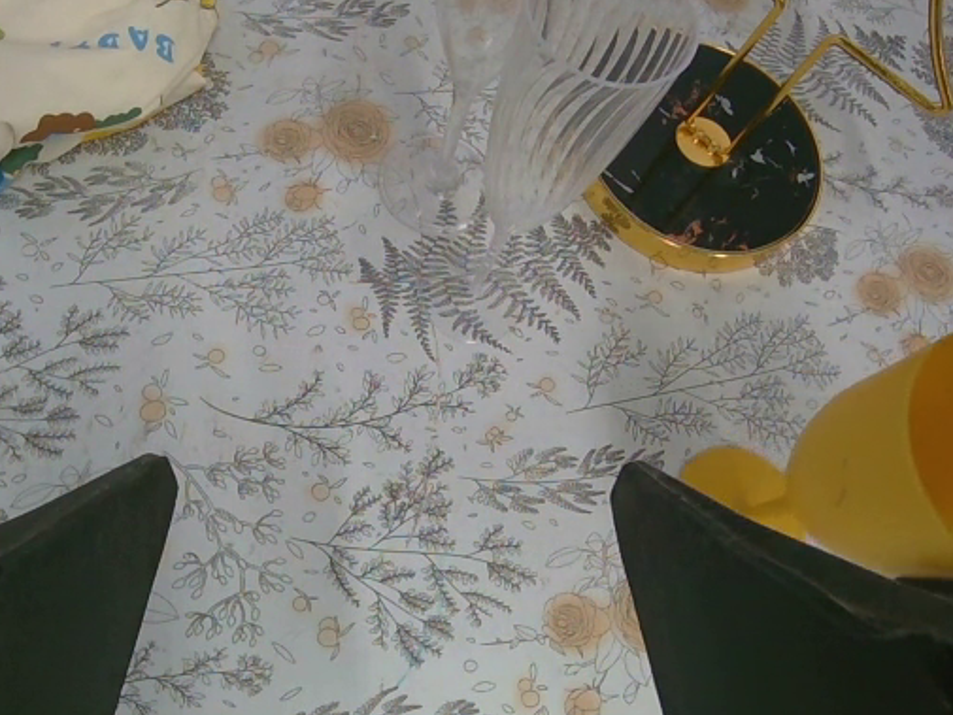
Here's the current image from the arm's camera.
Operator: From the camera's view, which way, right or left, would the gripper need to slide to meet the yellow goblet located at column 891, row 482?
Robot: right
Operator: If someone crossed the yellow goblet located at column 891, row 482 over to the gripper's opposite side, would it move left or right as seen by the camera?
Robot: left
